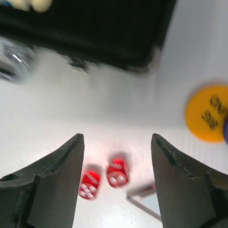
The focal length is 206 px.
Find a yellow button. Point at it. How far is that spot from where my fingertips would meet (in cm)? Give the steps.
Where the fingertips would meet: at (117, 137), depth ≈ 14.9 cm
Yellow button: at (211, 112), depth ≈ 16.6 cm
Ahead = object depth − fingertip depth = 16.6 − 14.9 = 1.7 cm
Right of the fingertips ≈ 7.6 cm
Down from the fingertips ≈ -1.8 cm
Total distance = √(ahead² + right² + down²) = √(1.7² + 7.6² + (-1.8)²) = 8.0 cm
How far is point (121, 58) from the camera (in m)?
0.13
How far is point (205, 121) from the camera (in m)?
0.17
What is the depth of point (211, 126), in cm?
16.8
